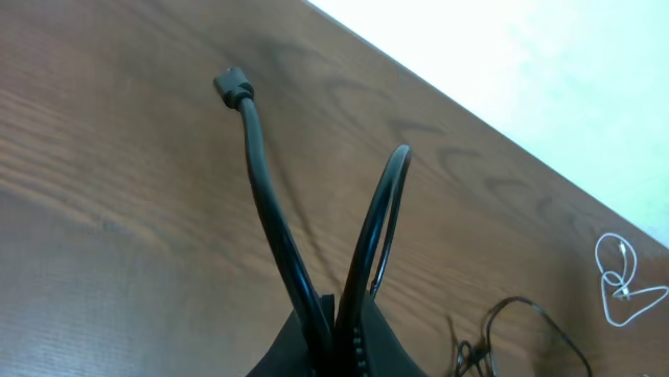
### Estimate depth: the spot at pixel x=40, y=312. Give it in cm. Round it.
27 cm

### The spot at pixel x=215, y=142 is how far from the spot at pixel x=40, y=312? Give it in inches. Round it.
8 in

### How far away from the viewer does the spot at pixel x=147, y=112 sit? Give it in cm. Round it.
33 cm

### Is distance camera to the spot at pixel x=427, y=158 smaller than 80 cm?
Yep

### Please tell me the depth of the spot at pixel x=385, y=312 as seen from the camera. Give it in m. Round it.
0.41 m

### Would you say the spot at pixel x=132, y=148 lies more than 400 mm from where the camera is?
Nope

